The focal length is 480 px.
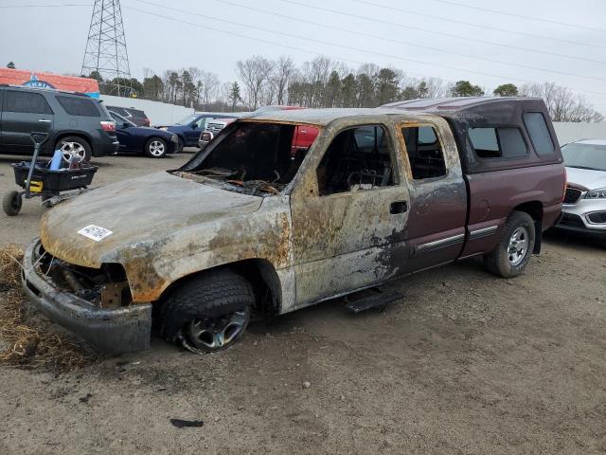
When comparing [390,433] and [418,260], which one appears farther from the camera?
[418,260]

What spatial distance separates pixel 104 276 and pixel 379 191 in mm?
2146

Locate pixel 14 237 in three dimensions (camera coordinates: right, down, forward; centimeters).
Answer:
(-340, 12, 571)

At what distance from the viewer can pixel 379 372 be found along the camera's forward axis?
336cm

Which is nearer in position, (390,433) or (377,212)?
(390,433)

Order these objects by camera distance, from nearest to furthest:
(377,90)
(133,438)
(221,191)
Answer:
(133,438)
(221,191)
(377,90)

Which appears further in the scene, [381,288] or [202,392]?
[381,288]

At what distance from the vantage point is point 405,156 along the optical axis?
4.12 m

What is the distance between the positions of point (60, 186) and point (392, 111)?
14.6 feet

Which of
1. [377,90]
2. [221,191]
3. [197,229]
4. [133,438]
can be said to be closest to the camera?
[133,438]

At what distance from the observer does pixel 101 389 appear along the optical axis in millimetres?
2938

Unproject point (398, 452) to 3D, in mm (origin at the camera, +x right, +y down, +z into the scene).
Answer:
(505, 1193, 2566)

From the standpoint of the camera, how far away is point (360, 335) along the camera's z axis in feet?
12.8

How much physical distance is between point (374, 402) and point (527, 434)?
2.89 ft

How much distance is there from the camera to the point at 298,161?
4.26m

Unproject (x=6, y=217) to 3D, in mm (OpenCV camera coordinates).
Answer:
(-4088, -137, 6664)

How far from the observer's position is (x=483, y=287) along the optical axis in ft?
17.0

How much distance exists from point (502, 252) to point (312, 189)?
2729mm

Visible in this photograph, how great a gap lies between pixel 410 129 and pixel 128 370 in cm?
303

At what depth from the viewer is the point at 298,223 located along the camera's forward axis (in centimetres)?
344

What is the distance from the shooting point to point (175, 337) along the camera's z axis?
3.23 metres

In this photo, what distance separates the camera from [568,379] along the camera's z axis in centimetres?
341

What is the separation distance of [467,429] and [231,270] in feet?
5.85
